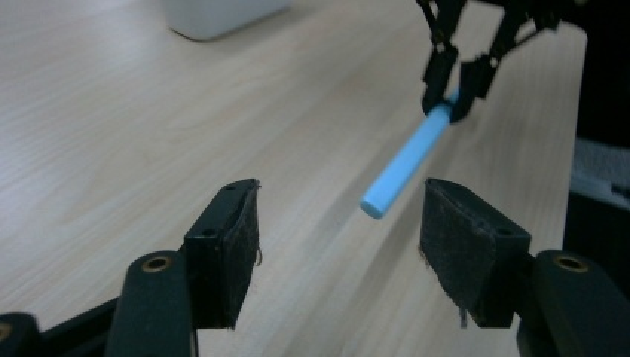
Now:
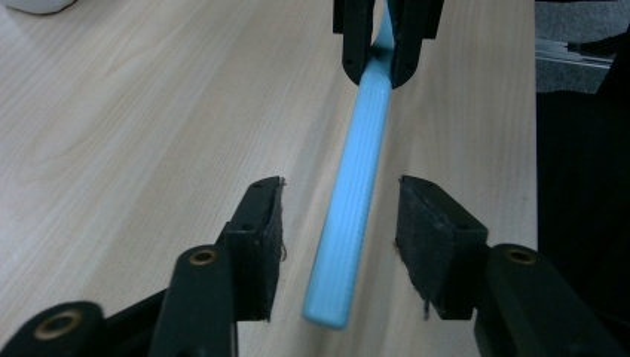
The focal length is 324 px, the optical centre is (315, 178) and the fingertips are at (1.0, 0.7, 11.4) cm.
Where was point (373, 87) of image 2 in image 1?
[437, 119]
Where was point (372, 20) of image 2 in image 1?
[447, 79]
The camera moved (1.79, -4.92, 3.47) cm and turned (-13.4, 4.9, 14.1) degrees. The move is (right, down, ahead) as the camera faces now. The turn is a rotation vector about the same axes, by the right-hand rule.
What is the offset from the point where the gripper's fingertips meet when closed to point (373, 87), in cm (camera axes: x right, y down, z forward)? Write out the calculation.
Same point in image 1: (437, 119)
Lens distortion: small
Corrected for the turn = (437, 119) rotated by (13.4, -4.9, -14.1) degrees = (387, 12)
Shift in y = 12 − 87 = -75 px
Pixels from centre = 12 − 178 = -166 px
Depth = (focal length × move down − pixels from centre × move ahead) / shift = (324 × (-4.92) − (-166) × 3.47) / (-75) = (-1594.08 − (-576.02)) / (-75) = -1018.06 / (-75) = 13.6 cm
Right of the camera = (x − centre x) × depth / focal length = (373 − 315) × 13.6 / 324 = 2.4 cm
Down from the camera = (y − centre y) × depth / focal length = (87 − 178) × 13.6 / 324 = -3.8 cm
Offset = (right, down, depth) − fingertips = (2.4, -3.8, 13.6) − (1.0, 0.7, 11.4) = (1.4, -4.5, 2.2) cm
Is that point where the fingertips would close? no
